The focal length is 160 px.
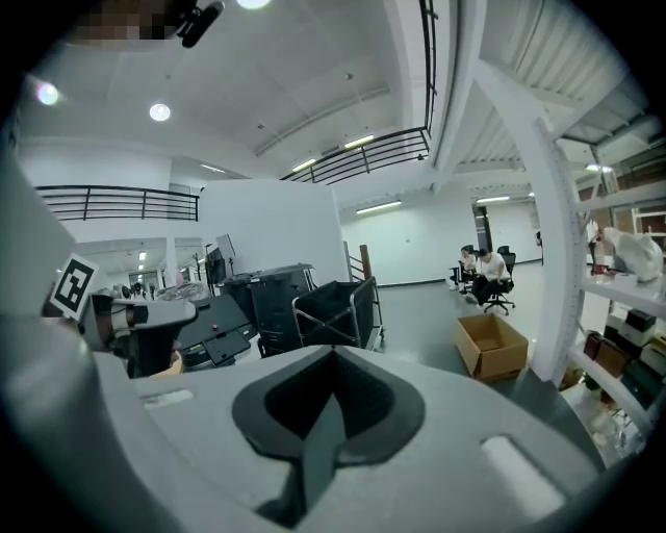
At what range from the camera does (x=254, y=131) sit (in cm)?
388.2

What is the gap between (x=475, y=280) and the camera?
2.341 metres

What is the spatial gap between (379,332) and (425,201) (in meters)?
3.814

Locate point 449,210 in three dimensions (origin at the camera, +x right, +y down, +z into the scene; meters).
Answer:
(3.015, -1.517, 3.484)

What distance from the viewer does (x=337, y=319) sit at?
40.75 inches

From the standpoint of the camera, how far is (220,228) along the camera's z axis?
8.975 feet

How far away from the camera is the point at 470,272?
9.233 ft

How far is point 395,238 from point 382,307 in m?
2.192

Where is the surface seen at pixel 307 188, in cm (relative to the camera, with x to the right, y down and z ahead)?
(-36.7, -107.7, 198.7)

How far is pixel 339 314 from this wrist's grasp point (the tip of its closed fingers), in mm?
956

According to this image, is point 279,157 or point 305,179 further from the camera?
point 279,157

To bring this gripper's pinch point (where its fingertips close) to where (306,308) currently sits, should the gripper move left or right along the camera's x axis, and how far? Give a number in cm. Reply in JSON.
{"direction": "left", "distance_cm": 21.1}

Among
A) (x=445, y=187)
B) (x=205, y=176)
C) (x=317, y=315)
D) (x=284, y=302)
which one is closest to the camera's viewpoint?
(x=317, y=315)

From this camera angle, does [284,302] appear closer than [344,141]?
Yes

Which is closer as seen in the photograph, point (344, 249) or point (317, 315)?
point (317, 315)

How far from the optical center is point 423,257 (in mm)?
3906

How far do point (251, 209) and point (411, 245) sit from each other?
12.655 feet

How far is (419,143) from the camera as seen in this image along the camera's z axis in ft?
8.550

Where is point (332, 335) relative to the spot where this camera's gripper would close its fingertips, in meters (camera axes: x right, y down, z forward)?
(-0.009, 0.439, 0.988)

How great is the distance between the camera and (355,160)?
328.0cm

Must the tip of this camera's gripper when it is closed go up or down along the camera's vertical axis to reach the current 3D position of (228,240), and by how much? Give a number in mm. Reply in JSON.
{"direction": "up", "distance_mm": 491}

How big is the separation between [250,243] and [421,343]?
2.781 meters

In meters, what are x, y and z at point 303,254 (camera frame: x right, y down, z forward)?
(-0.412, -0.181, 2.043)

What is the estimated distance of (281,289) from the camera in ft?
4.296

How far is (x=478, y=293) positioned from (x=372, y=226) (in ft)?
10.238

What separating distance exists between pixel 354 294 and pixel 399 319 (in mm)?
1584

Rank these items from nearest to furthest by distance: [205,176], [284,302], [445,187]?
[284,302] → [445,187] → [205,176]
